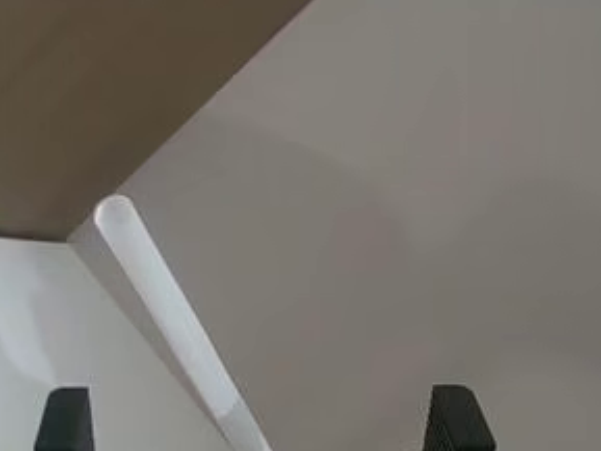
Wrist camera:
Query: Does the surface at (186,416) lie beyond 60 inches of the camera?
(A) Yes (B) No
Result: B
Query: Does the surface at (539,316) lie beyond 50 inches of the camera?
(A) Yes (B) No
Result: B
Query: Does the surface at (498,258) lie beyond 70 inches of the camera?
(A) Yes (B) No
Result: B
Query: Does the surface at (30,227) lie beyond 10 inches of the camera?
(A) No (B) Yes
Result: B
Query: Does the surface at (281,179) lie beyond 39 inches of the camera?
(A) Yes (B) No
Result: B
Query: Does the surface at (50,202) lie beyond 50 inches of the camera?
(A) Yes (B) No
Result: B
